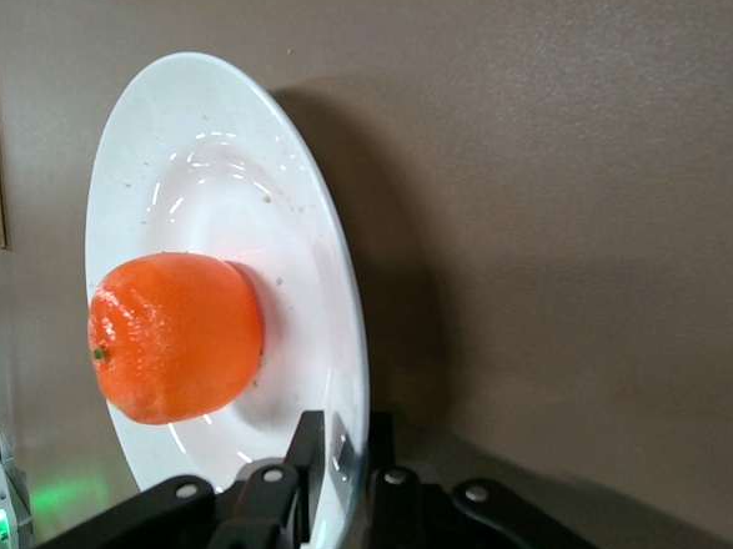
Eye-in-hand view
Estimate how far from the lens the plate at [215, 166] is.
I'd say 21.8 cm.
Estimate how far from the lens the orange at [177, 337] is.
I'd say 17.9 cm.
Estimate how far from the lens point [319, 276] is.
I'd say 17.9 cm.
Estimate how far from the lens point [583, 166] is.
I'd say 12.1 cm.
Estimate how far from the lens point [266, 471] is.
I'd say 12.1 cm.
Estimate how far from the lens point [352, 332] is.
I'd say 13.5 cm.
